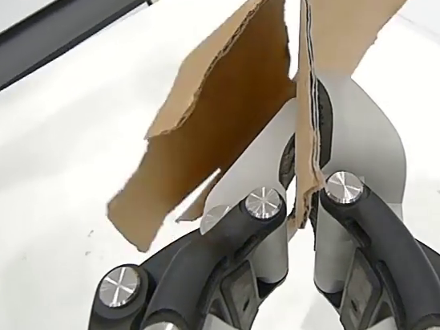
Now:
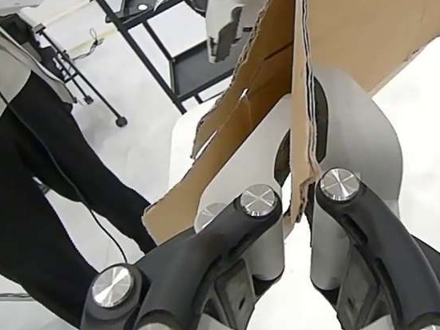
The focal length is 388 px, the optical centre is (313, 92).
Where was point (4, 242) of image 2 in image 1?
out of view
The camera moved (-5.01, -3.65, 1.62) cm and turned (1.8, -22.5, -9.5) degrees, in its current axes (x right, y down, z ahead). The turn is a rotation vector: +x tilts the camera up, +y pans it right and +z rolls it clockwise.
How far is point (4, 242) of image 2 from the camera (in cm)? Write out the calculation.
In image 1: out of view, so can't triangulate
Depth by eye ~ 77.4 cm
